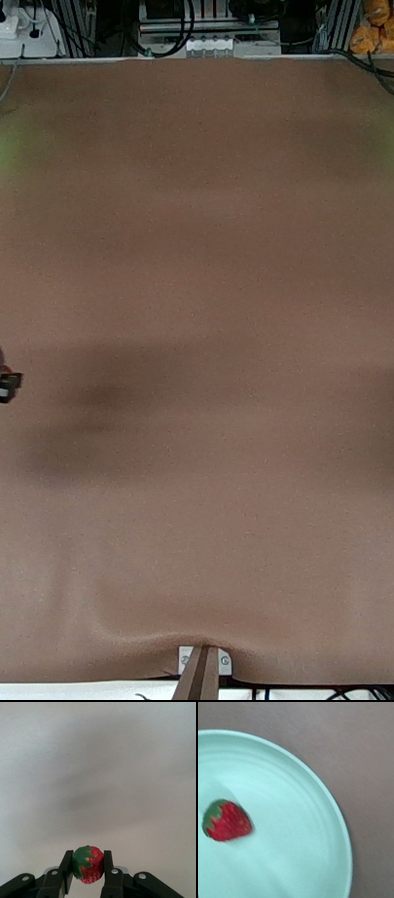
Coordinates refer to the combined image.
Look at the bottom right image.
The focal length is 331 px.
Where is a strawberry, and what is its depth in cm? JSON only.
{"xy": [226, 820], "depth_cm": 23.7}
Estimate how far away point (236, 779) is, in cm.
26.0
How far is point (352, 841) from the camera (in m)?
0.27
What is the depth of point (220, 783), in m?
0.26
